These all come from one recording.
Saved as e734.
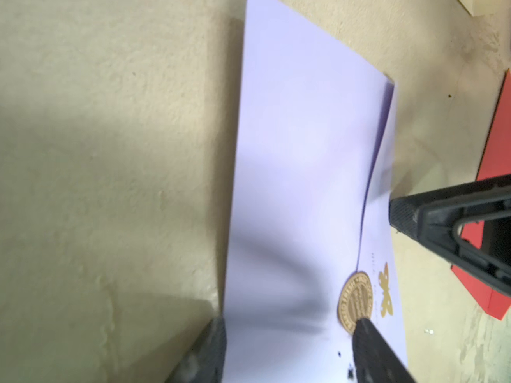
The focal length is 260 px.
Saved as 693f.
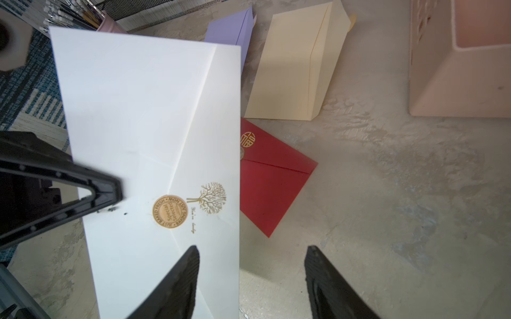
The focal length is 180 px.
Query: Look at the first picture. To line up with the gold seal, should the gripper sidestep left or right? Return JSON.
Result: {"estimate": "right"}
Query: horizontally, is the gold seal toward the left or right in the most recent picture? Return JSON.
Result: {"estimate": "left"}
